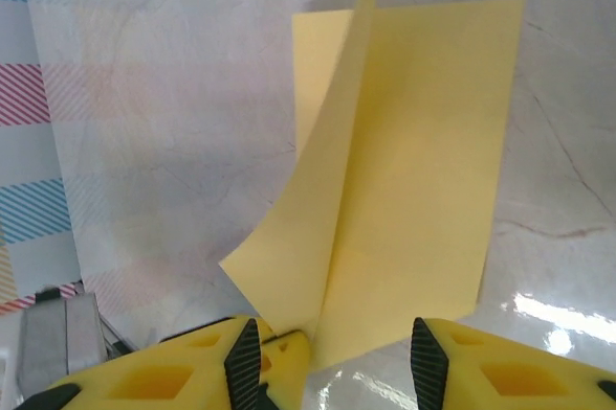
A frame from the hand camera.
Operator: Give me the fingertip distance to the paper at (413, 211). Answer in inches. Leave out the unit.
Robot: 3.1
